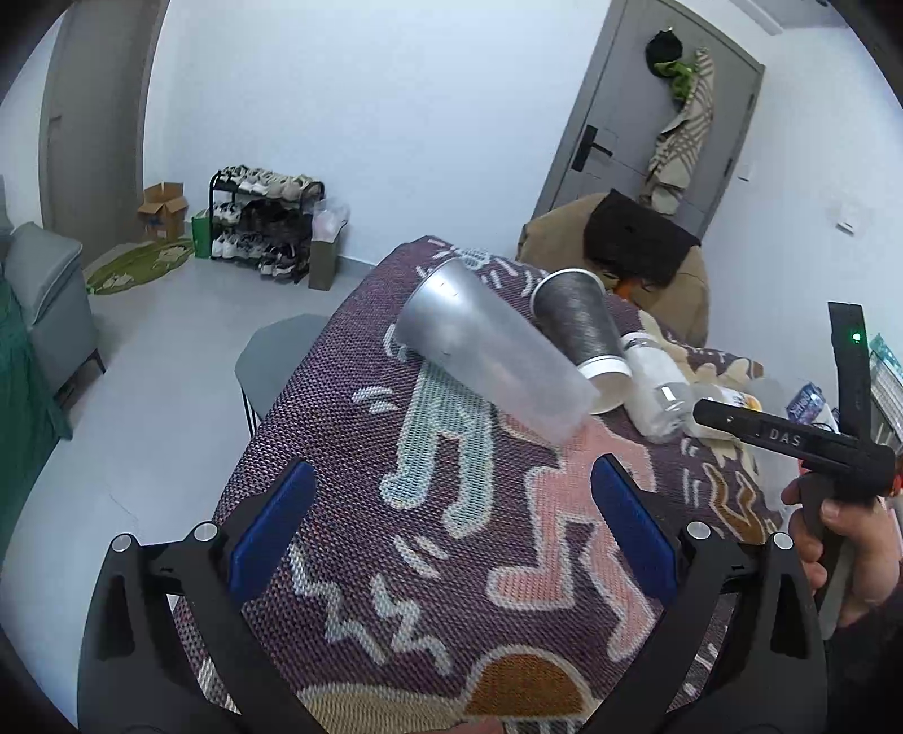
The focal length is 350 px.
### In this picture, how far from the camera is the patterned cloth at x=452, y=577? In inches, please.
6.5in

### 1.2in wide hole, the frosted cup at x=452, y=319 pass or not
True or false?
false

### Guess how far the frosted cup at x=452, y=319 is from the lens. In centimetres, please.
24.3cm

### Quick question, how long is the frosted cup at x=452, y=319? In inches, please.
6.0in

